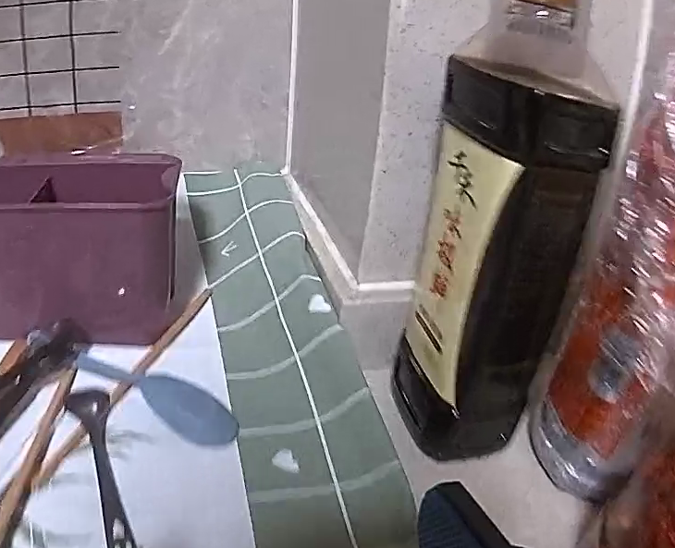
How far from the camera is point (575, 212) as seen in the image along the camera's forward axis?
0.248m

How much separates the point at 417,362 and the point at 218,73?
29.2 centimetres

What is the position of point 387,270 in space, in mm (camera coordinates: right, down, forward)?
(32, -3, 364)

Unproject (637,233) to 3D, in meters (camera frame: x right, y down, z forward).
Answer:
(0.143, -0.021, 0.241)

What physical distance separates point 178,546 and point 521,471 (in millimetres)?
203

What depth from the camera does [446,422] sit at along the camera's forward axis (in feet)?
0.993

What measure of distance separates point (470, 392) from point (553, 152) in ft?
0.429

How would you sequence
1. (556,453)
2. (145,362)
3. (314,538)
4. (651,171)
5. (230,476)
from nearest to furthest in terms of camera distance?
(651,171) < (314,538) < (230,476) < (556,453) < (145,362)

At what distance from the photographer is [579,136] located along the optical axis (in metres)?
0.226

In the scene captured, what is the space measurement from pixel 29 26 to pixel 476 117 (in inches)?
14.04

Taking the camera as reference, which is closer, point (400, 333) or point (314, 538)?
point (314, 538)

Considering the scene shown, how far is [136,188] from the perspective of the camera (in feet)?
1.234

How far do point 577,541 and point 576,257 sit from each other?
15.4 cm

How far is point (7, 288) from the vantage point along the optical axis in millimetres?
319

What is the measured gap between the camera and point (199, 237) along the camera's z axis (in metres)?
0.458

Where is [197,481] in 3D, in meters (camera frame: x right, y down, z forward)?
(-0.070, 0.108, 0.276)

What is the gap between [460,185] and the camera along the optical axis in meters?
0.271

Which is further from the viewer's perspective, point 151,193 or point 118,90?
point 118,90

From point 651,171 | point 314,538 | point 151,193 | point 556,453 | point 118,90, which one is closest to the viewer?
point 651,171

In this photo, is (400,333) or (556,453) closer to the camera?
(556,453)

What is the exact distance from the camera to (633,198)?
0.807 ft

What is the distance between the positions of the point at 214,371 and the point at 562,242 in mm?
222

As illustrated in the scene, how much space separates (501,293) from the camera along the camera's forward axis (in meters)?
0.266
